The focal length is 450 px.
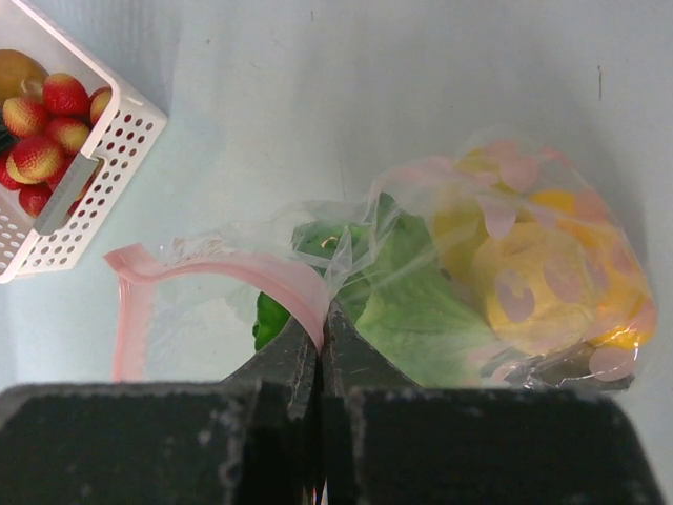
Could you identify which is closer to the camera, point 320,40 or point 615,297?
point 615,297

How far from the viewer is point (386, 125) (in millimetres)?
382

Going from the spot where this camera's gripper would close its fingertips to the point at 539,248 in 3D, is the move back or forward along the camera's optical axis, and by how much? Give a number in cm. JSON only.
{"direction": "forward", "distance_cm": 10.9}

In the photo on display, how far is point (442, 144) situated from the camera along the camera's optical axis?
37.0cm

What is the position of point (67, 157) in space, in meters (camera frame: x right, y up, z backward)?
(-0.238, 0.084, -0.390)

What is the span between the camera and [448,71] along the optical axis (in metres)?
0.369

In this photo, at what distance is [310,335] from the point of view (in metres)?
0.107

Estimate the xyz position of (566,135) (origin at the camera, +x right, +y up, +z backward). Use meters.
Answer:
(0.174, 0.089, -0.346)

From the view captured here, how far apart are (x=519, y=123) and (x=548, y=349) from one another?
17.9cm

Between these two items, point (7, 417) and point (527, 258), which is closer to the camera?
point (7, 417)

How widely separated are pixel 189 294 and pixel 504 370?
11.46 inches

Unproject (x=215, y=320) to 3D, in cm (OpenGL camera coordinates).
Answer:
(-11.6, -6.5, -42.7)

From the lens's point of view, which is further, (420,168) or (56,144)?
(56,144)

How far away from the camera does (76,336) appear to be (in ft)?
1.531

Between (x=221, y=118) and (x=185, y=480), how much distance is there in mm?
430

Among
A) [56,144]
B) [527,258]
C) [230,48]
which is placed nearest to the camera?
[527,258]

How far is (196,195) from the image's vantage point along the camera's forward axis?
1.410ft

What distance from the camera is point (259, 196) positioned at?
41.2 centimetres

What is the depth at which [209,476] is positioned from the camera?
0.031 m

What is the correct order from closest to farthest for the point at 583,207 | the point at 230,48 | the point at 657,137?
the point at 583,207 → the point at 657,137 → the point at 230,48

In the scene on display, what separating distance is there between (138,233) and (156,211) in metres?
0.029

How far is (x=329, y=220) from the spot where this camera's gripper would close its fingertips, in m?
0.246

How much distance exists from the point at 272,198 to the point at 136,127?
14.0 cm

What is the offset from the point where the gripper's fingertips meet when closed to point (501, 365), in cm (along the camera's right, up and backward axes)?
(10.4, -5.0, -12.4)

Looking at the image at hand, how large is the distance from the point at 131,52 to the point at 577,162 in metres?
0.426

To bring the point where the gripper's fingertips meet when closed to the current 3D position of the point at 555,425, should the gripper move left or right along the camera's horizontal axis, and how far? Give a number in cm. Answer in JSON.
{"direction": "right", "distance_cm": 2.2}

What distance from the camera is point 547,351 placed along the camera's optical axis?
0.901 ft
